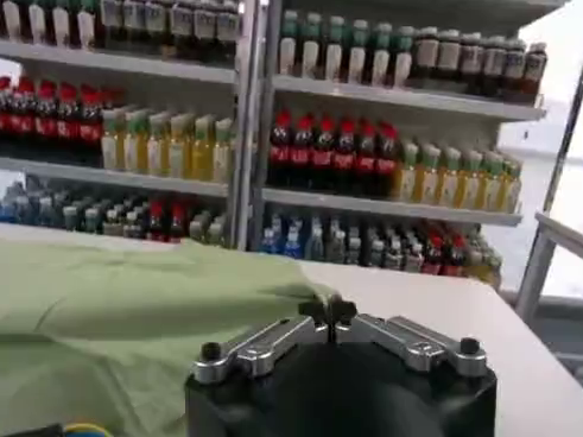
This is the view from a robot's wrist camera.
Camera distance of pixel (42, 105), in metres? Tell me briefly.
The camera is 1.32 m from pixel (42, 105).
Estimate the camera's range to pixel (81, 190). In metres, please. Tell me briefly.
Roughly 1.57 m.
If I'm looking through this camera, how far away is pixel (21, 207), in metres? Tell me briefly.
Approximately 1.37 m.
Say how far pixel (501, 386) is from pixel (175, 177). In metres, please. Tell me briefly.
Around 1.18 m, point to point.
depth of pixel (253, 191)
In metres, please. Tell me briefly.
1.30 m or so.
